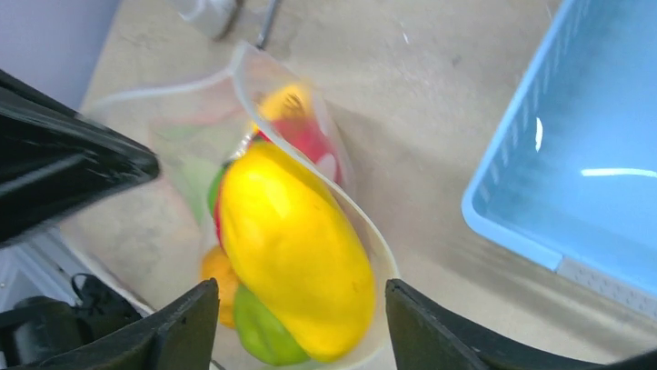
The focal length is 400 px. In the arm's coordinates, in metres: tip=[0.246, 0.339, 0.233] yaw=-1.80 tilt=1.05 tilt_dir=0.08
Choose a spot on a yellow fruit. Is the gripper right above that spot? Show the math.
Yellow fruit: at (296, 245)
Spot straight below the gripper: (346, 292)
Offset right in the image ≈ -0.016 m
Offset up in the image ≈ 0.021 m
Image right, in the arm's axes = (cos(yaw), sin(yaw)) = (cos(-1.80), sin(-1.80)) = (-0.227, -0.974)
Image up, in the arm's axes = (-sin(yaw), cos(yaw)) = (0.974, -0.227)
Move = offset right × image right + offset up × image up = -0.016 × (-0.227, -0.974) + 0.021 × (0.974, -0.227) = (0.024, 0.011) m
Goal = tip + move = (0.246, 0.339) + (0.024, 0.011) = (0.270, 0.350) m
Distance to move = √(0.024² + 0.011²) = 0.026 m
Lined up (within 0.02 m)? 0.026 ≥ 0.02, so no
